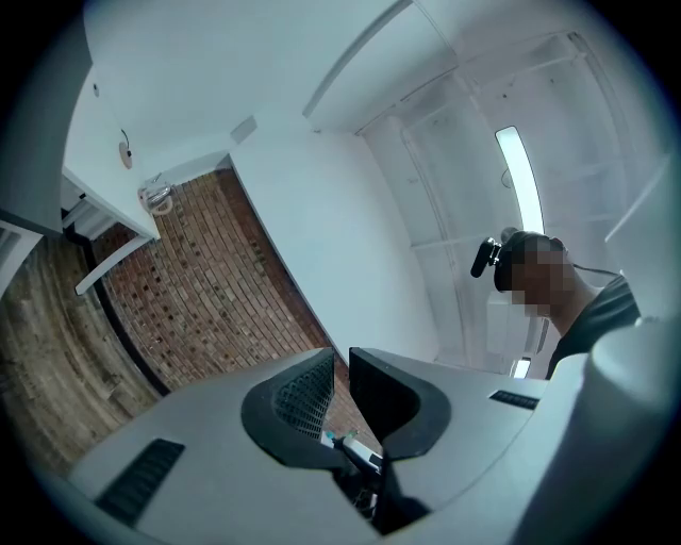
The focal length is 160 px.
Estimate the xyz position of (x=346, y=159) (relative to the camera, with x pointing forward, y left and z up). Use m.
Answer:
(1.526, -0.076, 1.186)

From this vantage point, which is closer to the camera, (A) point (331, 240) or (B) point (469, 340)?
(A) point (331, 240)

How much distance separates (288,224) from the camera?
3.802 feet

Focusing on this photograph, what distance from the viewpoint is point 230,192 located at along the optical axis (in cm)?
103.2

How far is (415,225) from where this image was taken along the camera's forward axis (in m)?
1.906

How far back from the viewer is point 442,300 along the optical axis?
2146 millimetres

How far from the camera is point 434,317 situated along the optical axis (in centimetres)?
237.6

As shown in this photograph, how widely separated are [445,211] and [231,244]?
2185mm

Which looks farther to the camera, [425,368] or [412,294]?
[412,294]

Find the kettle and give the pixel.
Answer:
(158, 197)

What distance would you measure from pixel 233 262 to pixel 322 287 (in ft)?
2.340

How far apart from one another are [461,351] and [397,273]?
2077 mm

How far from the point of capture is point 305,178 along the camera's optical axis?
1.253 meters

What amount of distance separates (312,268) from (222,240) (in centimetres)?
70.7

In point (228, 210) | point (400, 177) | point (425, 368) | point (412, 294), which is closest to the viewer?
point (425, 368)

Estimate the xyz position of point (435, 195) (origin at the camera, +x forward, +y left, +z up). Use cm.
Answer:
(159.8, -111.7, 85.7)

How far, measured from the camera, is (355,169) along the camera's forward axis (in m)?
1.591

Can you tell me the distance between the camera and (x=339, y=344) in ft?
4.503
